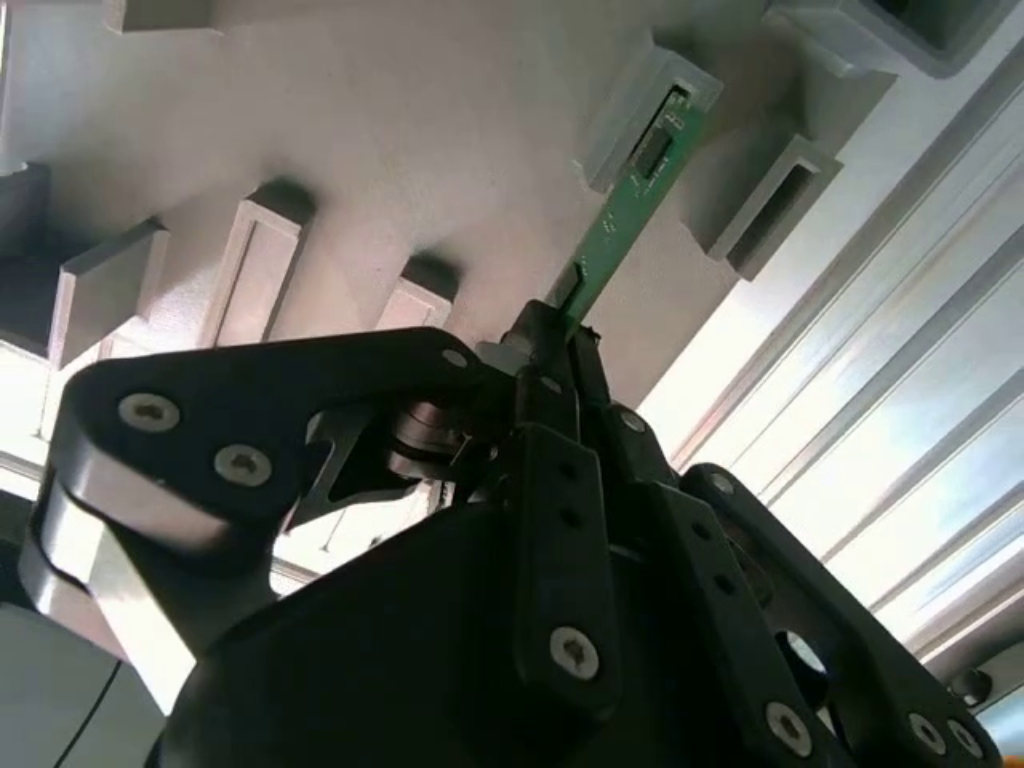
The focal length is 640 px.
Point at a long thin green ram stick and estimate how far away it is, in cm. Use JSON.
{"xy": [660, 159], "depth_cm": 15.2}
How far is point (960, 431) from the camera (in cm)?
22.2
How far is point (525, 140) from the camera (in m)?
0.172
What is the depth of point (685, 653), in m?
0.079
